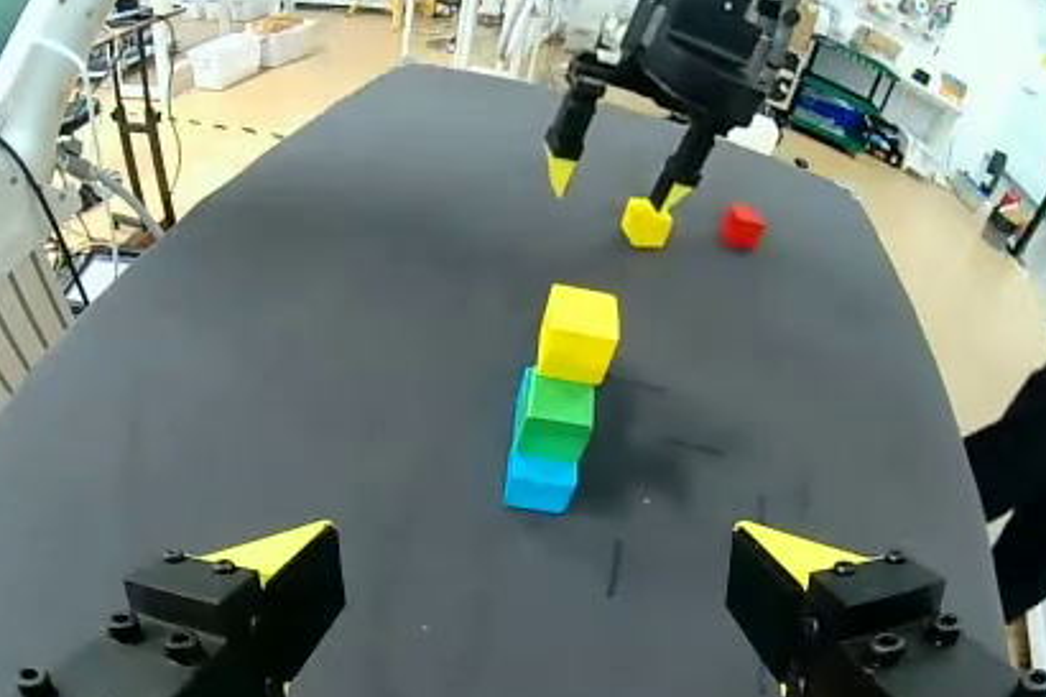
Width-wise, the yellow cube @ (580, 320) comes in at 3.2 cm.
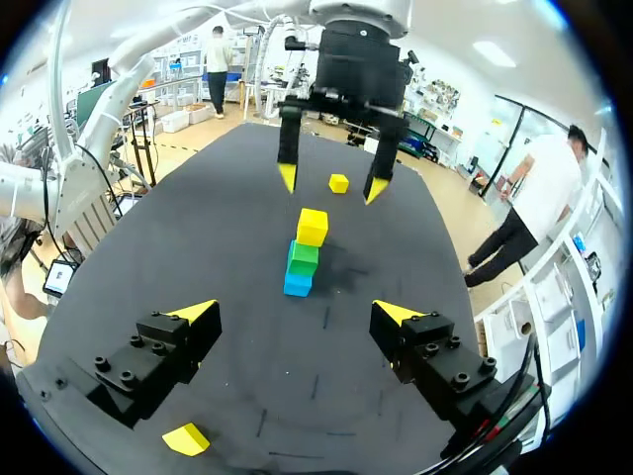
Width-wise, the green cube @ (302, 256) comes in at 3.5 cm.
